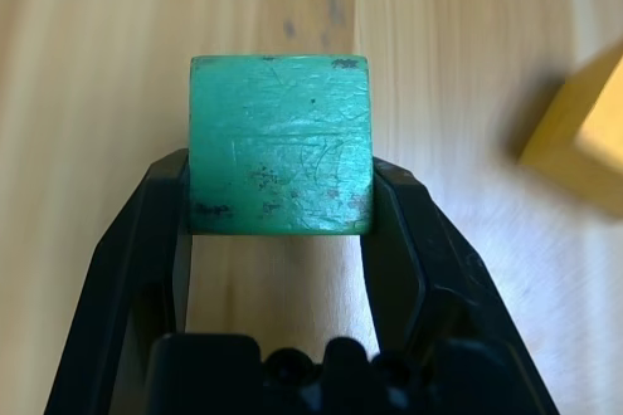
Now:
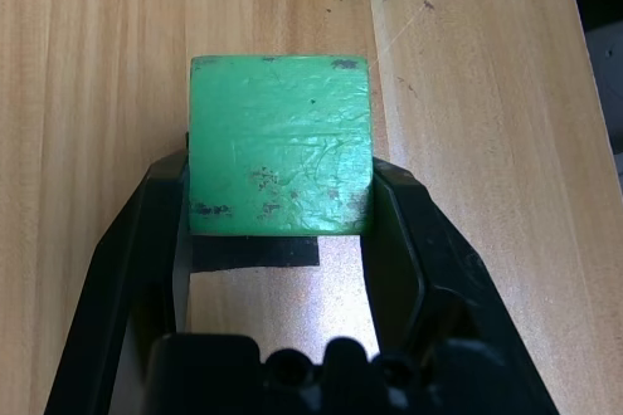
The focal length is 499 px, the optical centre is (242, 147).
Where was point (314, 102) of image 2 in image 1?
moved
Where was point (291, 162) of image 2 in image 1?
moved
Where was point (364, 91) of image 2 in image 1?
moved
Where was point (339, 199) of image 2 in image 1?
moved
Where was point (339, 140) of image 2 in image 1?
moved
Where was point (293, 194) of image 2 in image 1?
moved
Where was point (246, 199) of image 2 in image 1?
moved
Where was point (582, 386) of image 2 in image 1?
out of view
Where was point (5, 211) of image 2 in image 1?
out of view
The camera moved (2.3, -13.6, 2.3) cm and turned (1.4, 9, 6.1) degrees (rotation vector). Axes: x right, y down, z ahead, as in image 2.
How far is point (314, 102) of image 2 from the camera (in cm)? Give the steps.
Match in image 1: it moved, so can't triangulate
Estimated depth ≈ 10.7 cm
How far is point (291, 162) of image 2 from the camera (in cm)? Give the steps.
Match in image 1: it moved, so can't triangulate
Estimated depth ≈ 10.5 cm
